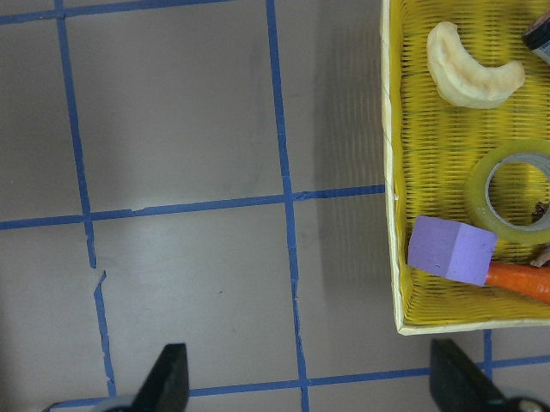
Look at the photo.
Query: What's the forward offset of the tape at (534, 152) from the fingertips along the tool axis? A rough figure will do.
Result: 11 inches
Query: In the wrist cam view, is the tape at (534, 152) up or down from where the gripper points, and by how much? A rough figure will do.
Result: Up 3 inches
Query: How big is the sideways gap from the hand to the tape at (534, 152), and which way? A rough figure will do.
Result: Right 10 inches
